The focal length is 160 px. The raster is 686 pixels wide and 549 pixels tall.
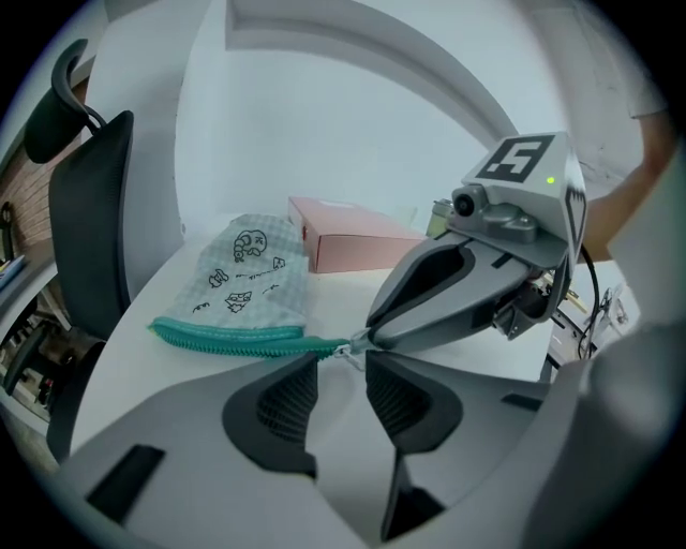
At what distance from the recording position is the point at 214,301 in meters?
0.129

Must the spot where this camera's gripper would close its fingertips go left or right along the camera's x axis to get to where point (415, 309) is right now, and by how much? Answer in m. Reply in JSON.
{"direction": "right", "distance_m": 0.035}

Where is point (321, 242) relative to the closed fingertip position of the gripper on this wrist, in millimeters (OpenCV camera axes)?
(-36, -92, 93)

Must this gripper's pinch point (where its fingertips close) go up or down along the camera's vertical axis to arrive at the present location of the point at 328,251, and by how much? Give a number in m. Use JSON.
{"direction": "up", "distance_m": 0.083}

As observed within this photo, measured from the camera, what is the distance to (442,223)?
479 mm

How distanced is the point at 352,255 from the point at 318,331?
0.124 meters

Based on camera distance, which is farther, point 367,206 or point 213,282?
point 367,206

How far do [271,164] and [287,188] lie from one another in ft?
0.315

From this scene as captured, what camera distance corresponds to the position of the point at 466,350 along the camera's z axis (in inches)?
6.12

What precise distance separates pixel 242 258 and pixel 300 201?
0.271 m

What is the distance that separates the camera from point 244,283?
156mm

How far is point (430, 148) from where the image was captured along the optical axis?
0.551 metres

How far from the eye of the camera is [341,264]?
0.235 meters

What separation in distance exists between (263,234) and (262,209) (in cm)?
42.9

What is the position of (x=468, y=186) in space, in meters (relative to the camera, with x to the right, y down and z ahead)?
(0.093, -0.065, 0.094)

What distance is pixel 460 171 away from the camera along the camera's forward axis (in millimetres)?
647

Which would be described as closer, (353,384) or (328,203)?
(353,384)

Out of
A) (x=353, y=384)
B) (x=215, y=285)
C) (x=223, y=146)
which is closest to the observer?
(x=353, y=384)

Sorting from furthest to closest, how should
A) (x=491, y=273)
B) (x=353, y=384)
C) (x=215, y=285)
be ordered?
1. (x=215, y=285)
2. (x=353, y=384)
3. (x=491, y=273)

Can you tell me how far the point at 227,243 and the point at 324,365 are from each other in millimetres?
167

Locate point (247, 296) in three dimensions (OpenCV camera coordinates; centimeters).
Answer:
(-9.4, 2.3, 14.4)

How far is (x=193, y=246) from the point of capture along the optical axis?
9.12 inches

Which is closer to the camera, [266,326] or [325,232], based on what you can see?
[266,326]

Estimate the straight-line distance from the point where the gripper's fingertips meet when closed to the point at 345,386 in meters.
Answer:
0.033

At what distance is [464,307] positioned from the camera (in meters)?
0.069

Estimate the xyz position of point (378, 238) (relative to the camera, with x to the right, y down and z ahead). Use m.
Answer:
(0.053, -0.052, 0.234)

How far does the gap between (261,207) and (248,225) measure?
42.1 cm
